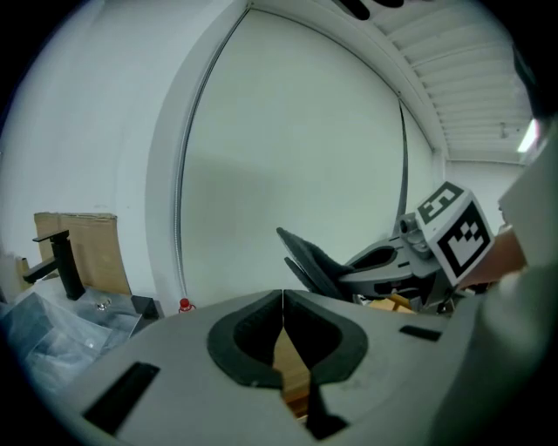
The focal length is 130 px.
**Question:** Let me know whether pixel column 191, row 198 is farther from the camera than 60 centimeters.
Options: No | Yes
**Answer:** No

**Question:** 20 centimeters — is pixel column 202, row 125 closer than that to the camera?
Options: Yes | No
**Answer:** No

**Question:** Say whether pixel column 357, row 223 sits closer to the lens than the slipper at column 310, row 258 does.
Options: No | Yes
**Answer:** No

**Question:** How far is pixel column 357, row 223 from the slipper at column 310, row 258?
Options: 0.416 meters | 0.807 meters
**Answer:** 0.807 meters

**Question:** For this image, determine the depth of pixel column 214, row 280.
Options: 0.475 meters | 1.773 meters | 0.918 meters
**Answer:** 0.475 meters

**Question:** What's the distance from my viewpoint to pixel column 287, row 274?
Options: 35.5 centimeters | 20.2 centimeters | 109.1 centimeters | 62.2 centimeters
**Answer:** 62.2 centimeters

